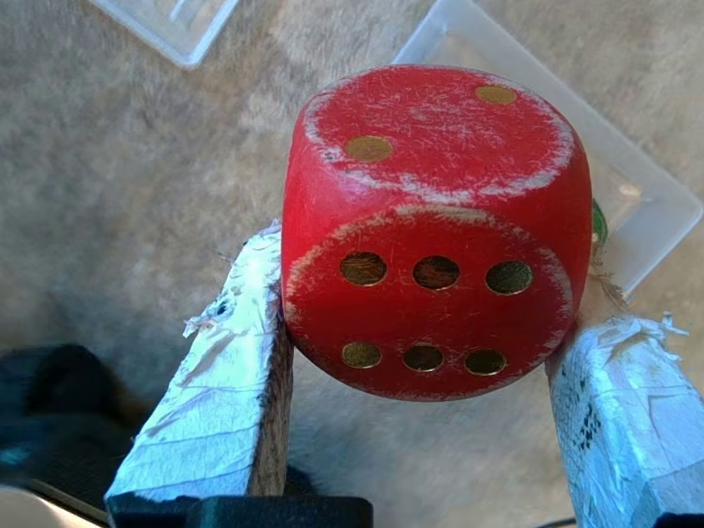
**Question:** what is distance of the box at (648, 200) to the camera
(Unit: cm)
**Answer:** Roughly 47.4 centimeters

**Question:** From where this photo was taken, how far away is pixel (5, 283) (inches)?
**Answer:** Roughly 21.3 inches

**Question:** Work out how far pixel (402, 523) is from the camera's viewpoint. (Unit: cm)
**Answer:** Roughly 59.5 centimeters

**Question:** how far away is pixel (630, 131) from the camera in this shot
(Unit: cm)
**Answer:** Roughly 46.8 centimeters

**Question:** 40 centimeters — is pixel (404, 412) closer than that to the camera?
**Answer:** No

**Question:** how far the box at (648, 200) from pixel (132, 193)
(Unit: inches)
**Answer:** Roughly 18.4 inches

